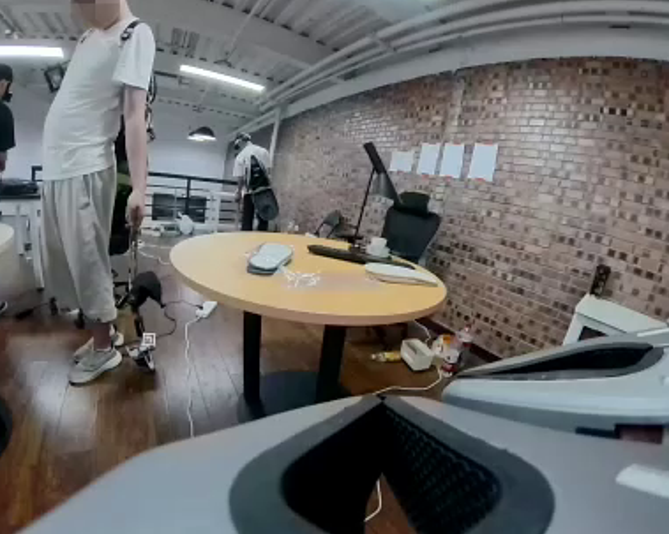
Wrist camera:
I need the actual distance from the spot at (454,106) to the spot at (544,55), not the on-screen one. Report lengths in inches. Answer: Roughly 33.5 in.
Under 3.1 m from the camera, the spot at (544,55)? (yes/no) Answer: Yes.
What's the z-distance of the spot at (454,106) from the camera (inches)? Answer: Roughly 77.5 in.
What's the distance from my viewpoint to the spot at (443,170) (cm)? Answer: Roughly 209.7 cm.
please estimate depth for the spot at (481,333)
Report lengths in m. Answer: Roughly 1.833 m.
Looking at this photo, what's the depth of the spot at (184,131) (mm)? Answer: Roughly 4695 mm.
